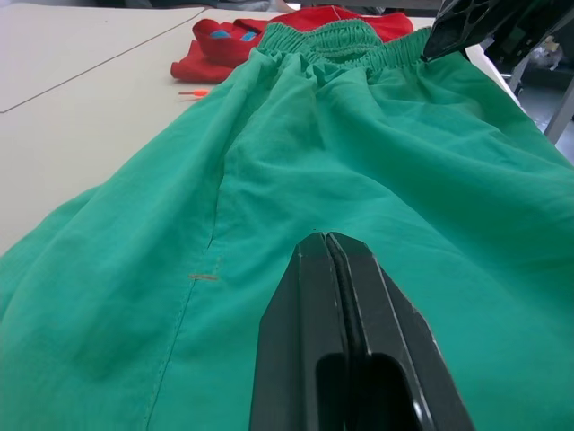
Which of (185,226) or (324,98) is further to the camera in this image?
(324,98)

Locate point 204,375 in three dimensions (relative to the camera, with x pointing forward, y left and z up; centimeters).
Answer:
(9.2, 2.1, -4.2)

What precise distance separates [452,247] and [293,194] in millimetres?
59

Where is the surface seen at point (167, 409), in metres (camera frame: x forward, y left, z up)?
(0.086, 0.029, -0.048)

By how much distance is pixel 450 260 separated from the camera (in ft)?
0.369

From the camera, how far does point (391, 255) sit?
0.114m

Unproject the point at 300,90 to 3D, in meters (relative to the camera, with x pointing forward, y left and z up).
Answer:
(0.192, -0.008, 0.068)

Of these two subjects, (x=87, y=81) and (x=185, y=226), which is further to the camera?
(x=87, y=81)

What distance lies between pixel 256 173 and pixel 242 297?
55 mm

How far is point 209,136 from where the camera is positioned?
6.15 inches

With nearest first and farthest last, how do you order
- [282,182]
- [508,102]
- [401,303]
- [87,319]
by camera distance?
[401,303] < [87,319] < [282,182] < [508,102]

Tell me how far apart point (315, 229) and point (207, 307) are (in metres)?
0.045

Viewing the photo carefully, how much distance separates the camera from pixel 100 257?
0.351 ft

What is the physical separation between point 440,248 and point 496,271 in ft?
0.071

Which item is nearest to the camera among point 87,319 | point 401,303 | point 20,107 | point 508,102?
point 401,303

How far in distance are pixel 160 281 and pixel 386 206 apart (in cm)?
8.4

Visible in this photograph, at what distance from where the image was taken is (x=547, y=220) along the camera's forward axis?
0.382 feet

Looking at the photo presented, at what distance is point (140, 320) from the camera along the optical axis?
0.323 feet

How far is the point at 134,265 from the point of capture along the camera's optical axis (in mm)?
105

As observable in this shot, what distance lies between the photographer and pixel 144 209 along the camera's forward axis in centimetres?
12.4

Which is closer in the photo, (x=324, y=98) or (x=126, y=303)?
(x=126, y=303)

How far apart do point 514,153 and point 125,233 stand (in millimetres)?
157

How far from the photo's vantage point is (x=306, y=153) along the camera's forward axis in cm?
16.6
